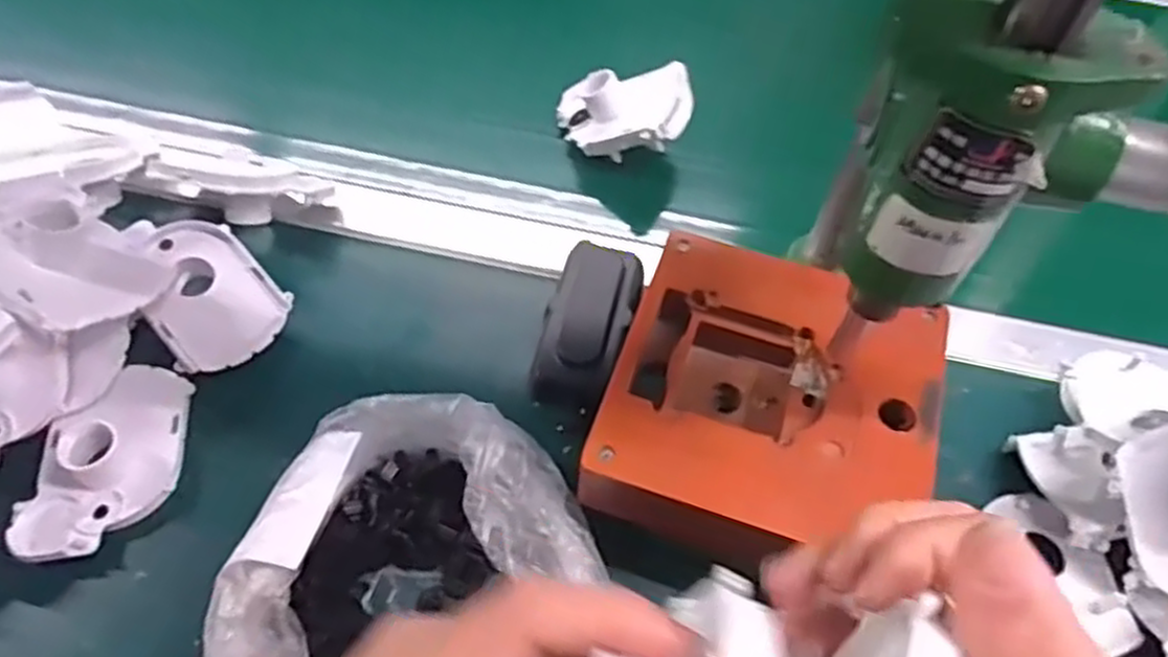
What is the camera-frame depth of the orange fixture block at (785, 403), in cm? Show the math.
Edge pixels: (609, 377), (935, 481)
Physical span across the line of sight ≈ 16.8 cm
Span in the image = sqrt((935 - 609)^2 + (481 - 377)^2) = 342 px
Focal length ≈ 790 px
Distance = focal length * physical span / span in the image = 790 * 16.8 / 342 = 38.8 cm
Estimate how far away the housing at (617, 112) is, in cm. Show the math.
Edge pixels: (555, 112), (692, 111)
Physical span across the line of sight ≈ 9.4 cm
Span in the image = sqrt((692 - 555)^2 + (112 - 111)^2) = 137 px
Distance = focal length * physical span / span in the image = 790 * 9.4 / 137 = 54.2 cm
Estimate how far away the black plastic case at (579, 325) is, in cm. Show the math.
Edge pixels: (616, 249), (553, 404)
Physical span across the line of sight ≈ 9.8 cm
Span in the image = sqrt((616 - 553)^2 + (404 - 249)^2) = 167 px
Distance = focal length * physical span / span in the image = 790 * 9.8 / 167 = 46.4 cm
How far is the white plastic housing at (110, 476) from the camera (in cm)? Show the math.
Edge pixels: (154, 366), (66, 558)
Physical span across the line of sight ≈ 10.6 cm
Span in the image = sqrt((154 - 66)^2 + (558 - 366)^2) = 211 px
Distance = focal length * physical span / span in the image = 790 * 10.6 / 211 = 39.7 cm
